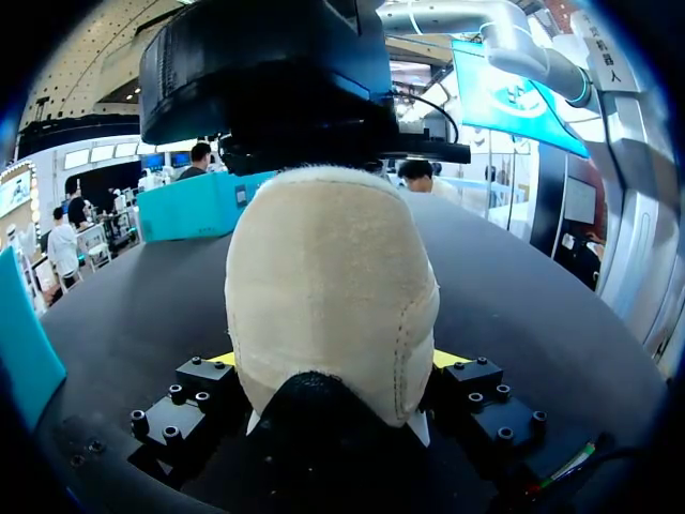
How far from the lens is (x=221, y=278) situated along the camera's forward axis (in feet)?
0.864

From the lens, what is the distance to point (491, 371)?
0.065 meters

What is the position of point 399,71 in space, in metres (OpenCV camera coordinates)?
(1.397, -4.511, 3.786)

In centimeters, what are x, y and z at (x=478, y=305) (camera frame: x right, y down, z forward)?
(13.8, 4.3, 19.3)

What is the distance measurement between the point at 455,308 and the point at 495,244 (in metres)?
0.251

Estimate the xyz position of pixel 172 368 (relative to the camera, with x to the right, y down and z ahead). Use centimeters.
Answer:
(-13.0, 8.3, 12.6)

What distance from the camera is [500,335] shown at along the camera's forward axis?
0.150m

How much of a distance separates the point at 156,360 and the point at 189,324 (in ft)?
0.176

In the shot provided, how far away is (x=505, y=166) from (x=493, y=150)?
0.413 meters

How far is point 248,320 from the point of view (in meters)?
0.061

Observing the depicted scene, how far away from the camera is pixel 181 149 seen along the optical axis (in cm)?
434.1

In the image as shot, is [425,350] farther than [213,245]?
No

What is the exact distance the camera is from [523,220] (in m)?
1.398

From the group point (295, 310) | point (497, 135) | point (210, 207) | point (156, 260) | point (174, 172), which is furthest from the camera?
point (174, 172)

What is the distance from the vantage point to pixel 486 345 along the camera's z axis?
14.4 cm

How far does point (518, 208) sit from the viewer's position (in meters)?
1.523

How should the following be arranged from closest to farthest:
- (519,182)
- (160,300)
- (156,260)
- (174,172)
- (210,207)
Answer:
(160,300)
(156,260)
(210,207)
(519,182)
(174,172)

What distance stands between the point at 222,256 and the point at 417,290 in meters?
0.350

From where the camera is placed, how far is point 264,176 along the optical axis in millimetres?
636

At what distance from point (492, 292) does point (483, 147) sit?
4380mm

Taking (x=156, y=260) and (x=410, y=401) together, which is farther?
(x=156, y=260)

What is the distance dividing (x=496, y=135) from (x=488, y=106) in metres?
2.596

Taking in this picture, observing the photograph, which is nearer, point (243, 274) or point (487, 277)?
point (243, 274)
